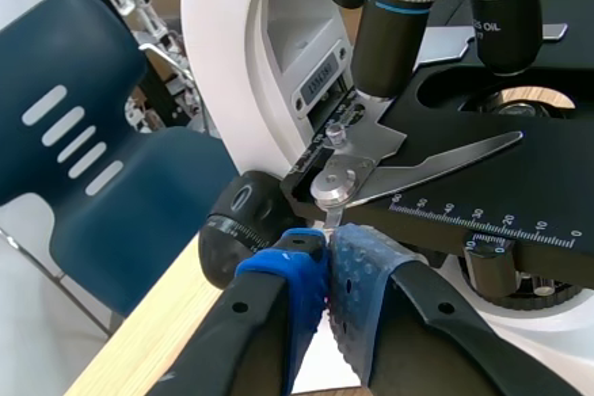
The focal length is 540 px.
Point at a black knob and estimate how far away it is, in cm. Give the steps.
Position in the image: (488, 254)
Edges: (468, 269), (513, 261)
Apparent size = sqrt((513 - 468)**2 + (269 - 261)**2) = 46 px
Real size ~ 1.4 cm
Distance = focal length * real size / apparent size = 540 * 1.4 / 46 = 16.4 cm
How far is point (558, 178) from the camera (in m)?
0.167
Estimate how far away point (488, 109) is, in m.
0.225
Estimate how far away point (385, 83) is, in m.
0.182
